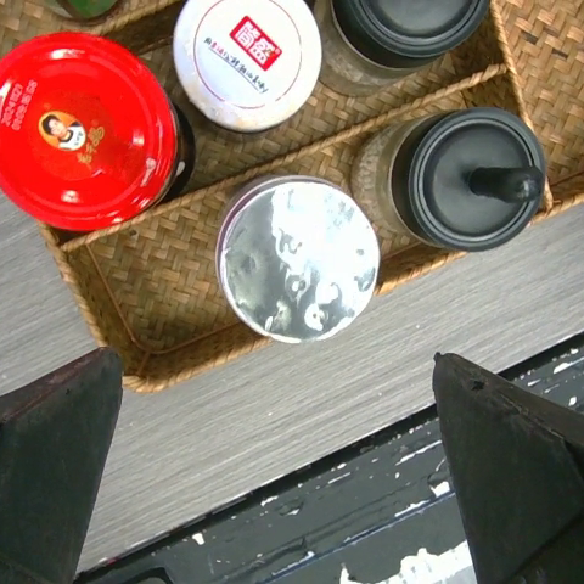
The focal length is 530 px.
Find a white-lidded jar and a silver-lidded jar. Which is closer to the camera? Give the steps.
White-lidded jar: at (246, 59), depth ≈ 21.4 cm
Silver-lidded jar: at (298, 258), depth ≈ 17.9 cm
Depths: 17.9 < 21.4
Closer to the camera: silver-lidded jar
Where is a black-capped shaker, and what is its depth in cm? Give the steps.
Location: (475, 177)
Opposite edges: (438, 115), (462, 249)
Apparent size = √((462 - 438)² + (249 - 115)²) = 136 px
Real size ≈ 5.7 cm
Depth = focal length × real size / apparent size = 530 × 5.7 / 136 = 22.2 cm
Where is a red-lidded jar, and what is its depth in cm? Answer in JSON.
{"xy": [77, 129], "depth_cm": 17.6}
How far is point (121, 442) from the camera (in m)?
0.350
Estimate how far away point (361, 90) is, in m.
0.288
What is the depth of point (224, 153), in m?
0.313
